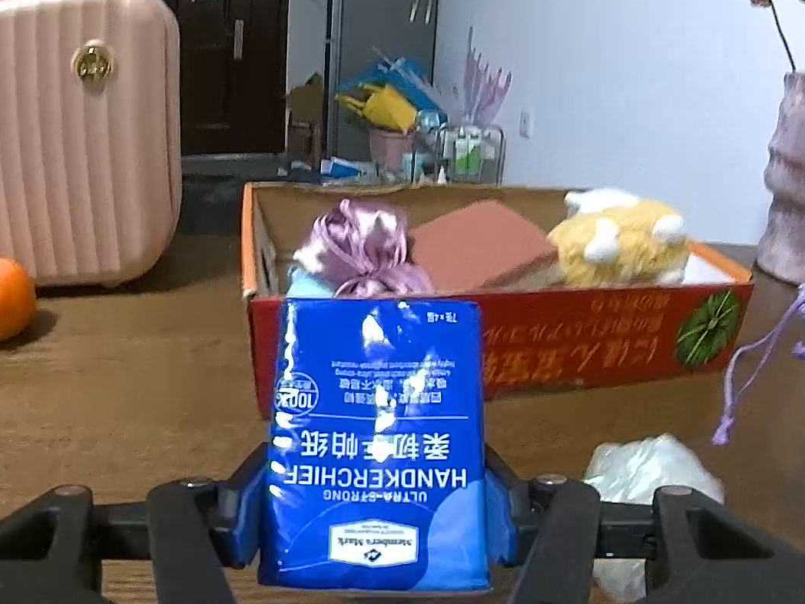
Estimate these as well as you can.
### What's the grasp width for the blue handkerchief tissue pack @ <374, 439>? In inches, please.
In reality, the blue handkerchief tissue pack @ <374, 439> is 2 in wide.

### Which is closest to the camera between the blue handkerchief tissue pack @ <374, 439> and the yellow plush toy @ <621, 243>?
When the blue handkerchief tissue pack @ <374, 439> and the yellow plush toy @ <621, 243> are compared by distance to the camera, the closer is the blue handkerchief tissue pack.

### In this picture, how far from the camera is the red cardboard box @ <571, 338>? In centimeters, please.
Seen from the camera, the red cardboard box @ <571, 338> lies at a depth of 31 cm.

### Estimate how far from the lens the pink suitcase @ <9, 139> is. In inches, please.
Along the camera's viewing axis, the pink suitcase @ <9, 139> is 14 in out.

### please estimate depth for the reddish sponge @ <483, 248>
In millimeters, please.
The reddish sponge @ <483, 248> has a depth from the camera of 325 mm.

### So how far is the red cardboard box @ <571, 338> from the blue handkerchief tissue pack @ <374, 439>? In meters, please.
A string stretched from the red cardboard box @ <571, 338> to the blue handkerchief tissue pack @ <374, 439> would measure 0.21 m.

